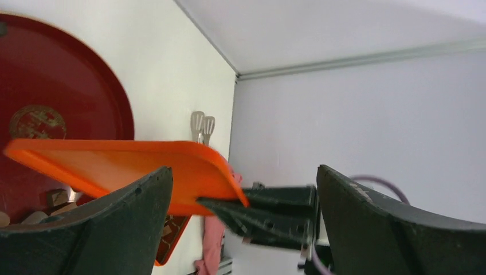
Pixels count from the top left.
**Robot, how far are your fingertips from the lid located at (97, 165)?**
5.1 in

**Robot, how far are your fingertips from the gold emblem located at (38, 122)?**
14.2 in

